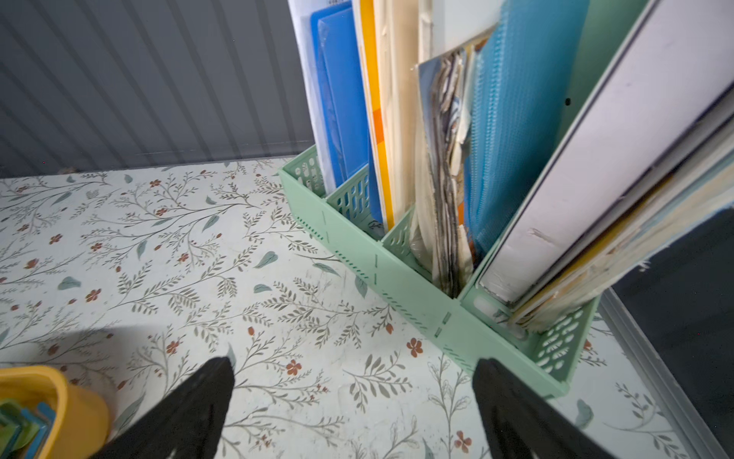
Should a planner that only sees the right half of the picture be able to grasp the storage box @ [67, 400]?
Answer:
No.
The storage box @ [67, 400] lands on which side, right or left, if the image is flipped side-to-side?
Answer:
Right.
